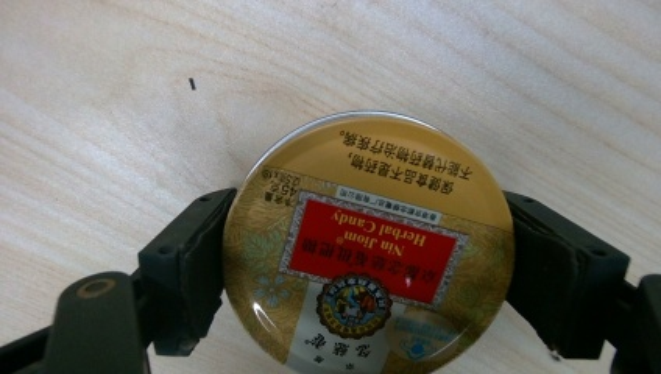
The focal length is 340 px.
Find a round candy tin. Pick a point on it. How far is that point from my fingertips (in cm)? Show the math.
Where the fingertips would meet: pixel (356, 206), depth: about 11.2 cm
Round candy tin: pixel (368, 250), depth: about 6.9 cm
Ahead = object depth - fingertip depth = 6.9 - 11.2 = -4.3 cm
Right of the fingertips: about -0.1 cm
Down from the fingertips: about 0.6 cm
Distance = sqrt(ahead^2 + right^2 + down^2) = sqrt((-4.3)^2 + (-0.1)^2 + 0.6^2) = 4.3 cm
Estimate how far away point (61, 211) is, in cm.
10.1
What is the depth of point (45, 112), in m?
0.094
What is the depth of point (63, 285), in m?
0.106
